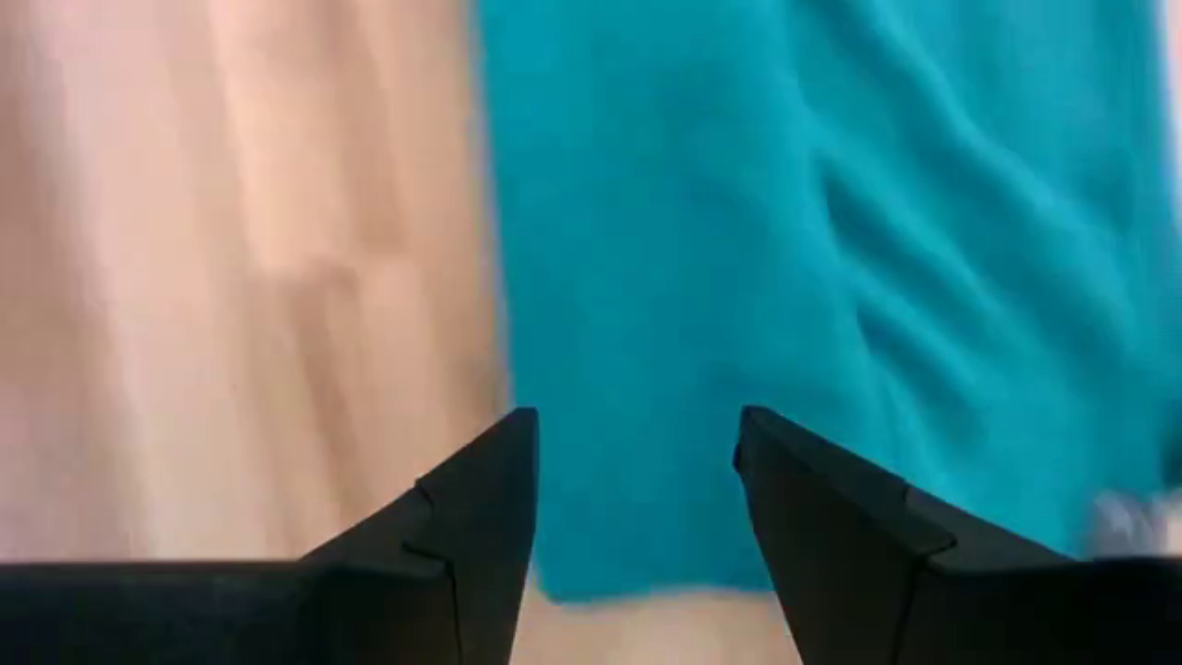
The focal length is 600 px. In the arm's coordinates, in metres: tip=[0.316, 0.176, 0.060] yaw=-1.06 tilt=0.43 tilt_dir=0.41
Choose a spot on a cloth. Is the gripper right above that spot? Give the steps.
Cloth: pixel (835, 194)
Where the gripper would land: (621, 417)
Error right in the picture: about 0.064 m
Error up in the picture: about 0.065 m
Picture right, in the arm's axes = (cos(yaw), sin(yaw)) = (cos(-1.06), sin(-1.06)) = (0.489, -0.872)
Picture up, in the arm's axes = (-sin(yaw), cos(yaw)) = (0.872, 0.489)
Move = error right * picture right + error up * picture up = 0.064 * (0.489, -0.872) + 0.065 * (0.872, 0.489) = (0.088, -0.024) m
Goal = tip + move = (0.316, 0.176) + (0.088, -0.024) = (0.404, 0.152) m
Distance to move = sqrt(0.088^2 + (-0.024)^2) = 0.091 m
Lined up (within 0.02 m)? 0.091 >= 0.02, so no
